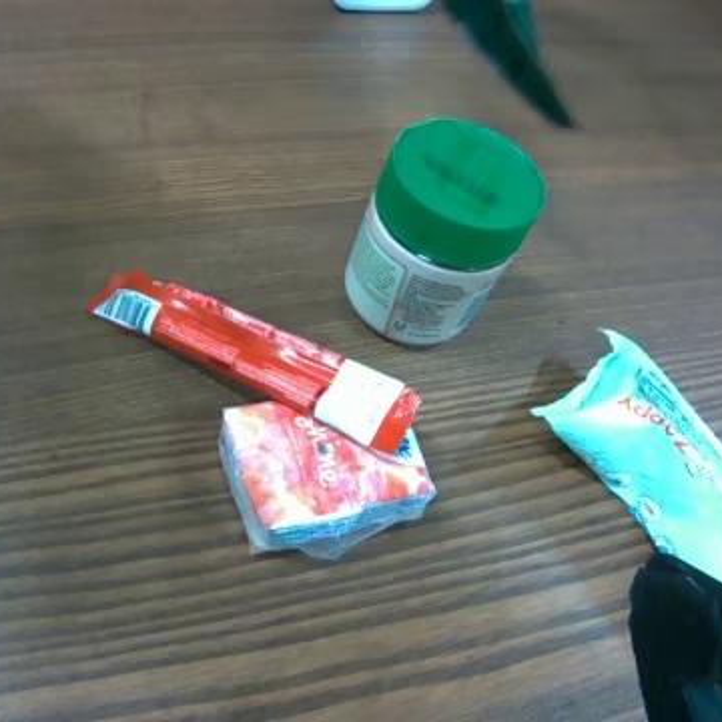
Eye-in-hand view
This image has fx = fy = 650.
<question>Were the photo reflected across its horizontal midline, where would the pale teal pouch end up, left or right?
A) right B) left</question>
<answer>A)</answer>
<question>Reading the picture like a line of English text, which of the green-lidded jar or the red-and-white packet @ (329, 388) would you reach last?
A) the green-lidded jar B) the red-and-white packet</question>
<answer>A)</answer>
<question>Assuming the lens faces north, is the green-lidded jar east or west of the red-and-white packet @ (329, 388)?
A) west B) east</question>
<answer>B)</answer>
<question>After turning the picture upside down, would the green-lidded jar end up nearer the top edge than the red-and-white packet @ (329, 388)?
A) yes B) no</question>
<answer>B)</answer>
